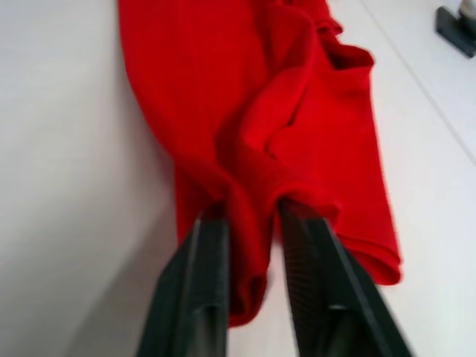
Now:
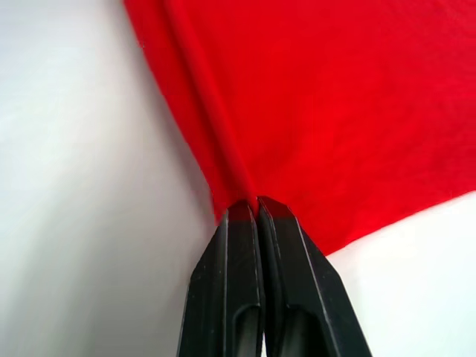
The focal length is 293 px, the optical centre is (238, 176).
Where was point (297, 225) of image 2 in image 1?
on the gripper
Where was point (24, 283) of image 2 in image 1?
out of view
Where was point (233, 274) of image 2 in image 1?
on the gripper
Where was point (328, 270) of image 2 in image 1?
on the gripper
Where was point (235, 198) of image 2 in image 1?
on the gripper
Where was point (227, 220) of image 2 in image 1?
on the gripper
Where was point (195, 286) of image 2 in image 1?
on the gripper
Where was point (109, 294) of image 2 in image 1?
out of view
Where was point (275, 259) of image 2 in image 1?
on the gripper
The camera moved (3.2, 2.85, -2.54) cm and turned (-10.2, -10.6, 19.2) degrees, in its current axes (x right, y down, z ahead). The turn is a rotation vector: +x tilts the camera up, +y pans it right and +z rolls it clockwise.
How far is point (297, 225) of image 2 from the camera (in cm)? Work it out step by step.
In image 1: it moves with the camera, so can't triangulate
Estimated depth ~ 7.2 cm
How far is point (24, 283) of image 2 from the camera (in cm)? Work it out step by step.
In image 1: out of view, so can't triangulate
Estimated depth ~ 10.7 cm
